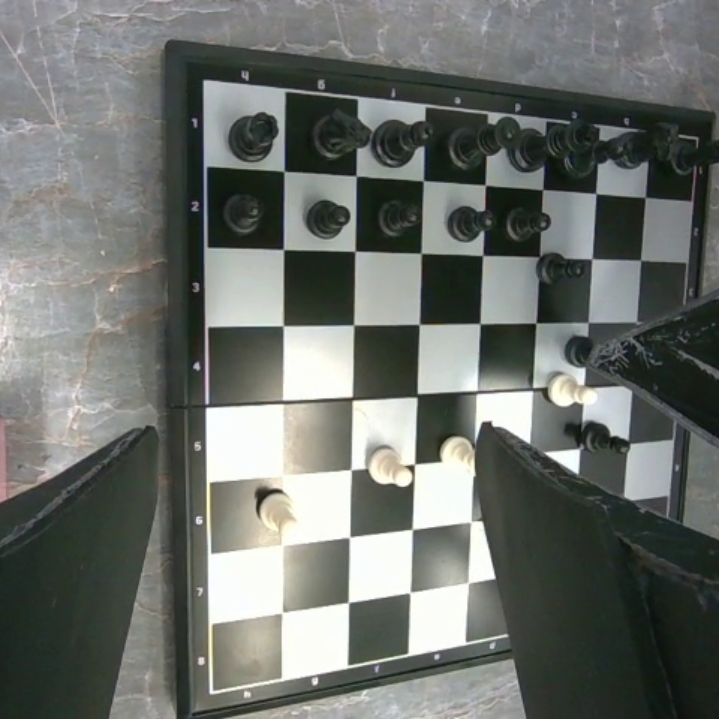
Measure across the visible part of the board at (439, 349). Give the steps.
Real span ≈ 28.0 cm
Edges: (439, 75), (439, 670)
Apparent span = 670 - 75 = 595 px
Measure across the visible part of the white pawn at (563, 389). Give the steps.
Real span ≈ 2.2 cm
Edges: (548, 382), (591, 404)
Apparent span = √((591 - 548)² + (404 - 382)²) = 48 px
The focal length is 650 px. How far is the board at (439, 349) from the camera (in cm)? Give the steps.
Depth = focal length · real span / apparent span = 650 · 28.0 / 595 = 30.6 cm
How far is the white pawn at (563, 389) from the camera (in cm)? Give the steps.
Depth = focal length · real span / apparent span = 650 · 2.2 / 48 = 29.8 cm
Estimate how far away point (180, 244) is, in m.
0.254
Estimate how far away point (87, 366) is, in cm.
26.3
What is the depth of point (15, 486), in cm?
26.0
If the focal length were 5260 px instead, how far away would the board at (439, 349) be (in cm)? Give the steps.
Depth = focal length · real span / apparent span = 5260 · 28.0 / 595 = 247.5 cm
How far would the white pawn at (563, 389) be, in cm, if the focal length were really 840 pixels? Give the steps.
Depth = focal length · real span / apparent span = 840 · 2.2 / 48 = 38.5 cm
